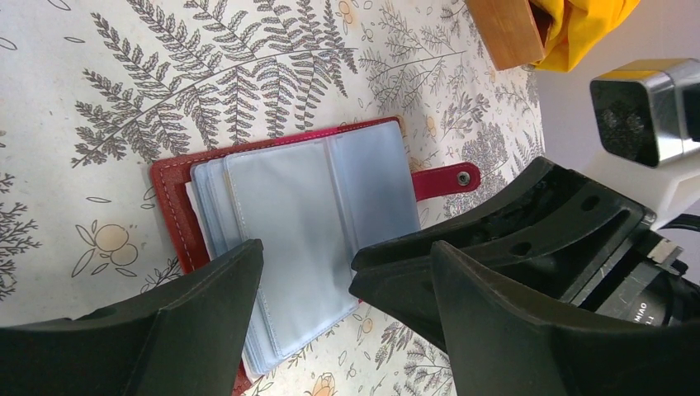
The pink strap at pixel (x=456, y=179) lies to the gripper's right.
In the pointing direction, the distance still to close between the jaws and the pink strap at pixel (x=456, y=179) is 76 millimeters.
